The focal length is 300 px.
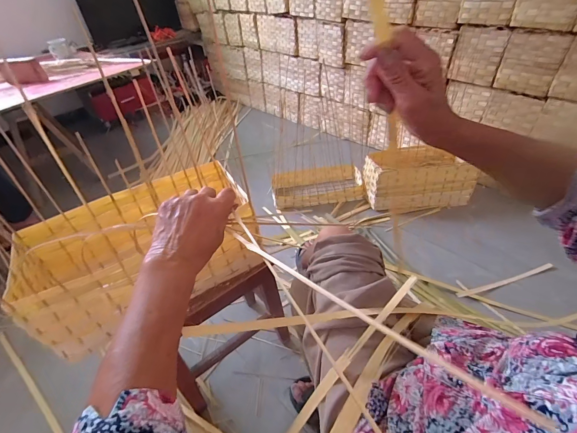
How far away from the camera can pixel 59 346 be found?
52.9cm

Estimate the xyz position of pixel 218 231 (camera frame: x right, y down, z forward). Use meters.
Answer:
(-0.084, 0.017, 0.364)

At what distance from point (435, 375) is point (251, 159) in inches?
64.22

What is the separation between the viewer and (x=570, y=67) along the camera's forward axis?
1.007 meters

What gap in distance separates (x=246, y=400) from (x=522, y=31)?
1490 millimetres

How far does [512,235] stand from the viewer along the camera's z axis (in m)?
1.175

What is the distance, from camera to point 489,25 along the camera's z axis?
3.680 feet

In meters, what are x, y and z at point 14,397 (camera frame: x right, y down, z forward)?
(-0.821, 0.541, 0.911)

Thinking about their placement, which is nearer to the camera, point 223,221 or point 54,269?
point 223,221

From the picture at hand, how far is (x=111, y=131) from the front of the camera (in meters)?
2.482

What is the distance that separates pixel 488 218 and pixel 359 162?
779 mm

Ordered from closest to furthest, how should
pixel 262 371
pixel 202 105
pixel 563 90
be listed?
pixel 262 371
pixel 563 90
pixel 202 105

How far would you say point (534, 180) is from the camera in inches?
14.90

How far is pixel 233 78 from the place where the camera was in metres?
2.438

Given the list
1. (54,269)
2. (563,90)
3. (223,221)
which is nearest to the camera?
(223,221)

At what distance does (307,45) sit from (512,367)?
1872 mm

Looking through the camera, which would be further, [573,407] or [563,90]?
[563,90]

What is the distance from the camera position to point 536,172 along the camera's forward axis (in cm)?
37.2

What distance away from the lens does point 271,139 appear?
1.921 meters

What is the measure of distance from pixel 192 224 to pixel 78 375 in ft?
2.501

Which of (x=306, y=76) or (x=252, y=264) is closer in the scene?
(x=252, y=264)

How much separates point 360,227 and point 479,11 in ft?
2.943

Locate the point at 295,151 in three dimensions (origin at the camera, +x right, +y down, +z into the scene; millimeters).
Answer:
(41, -397, 1859)
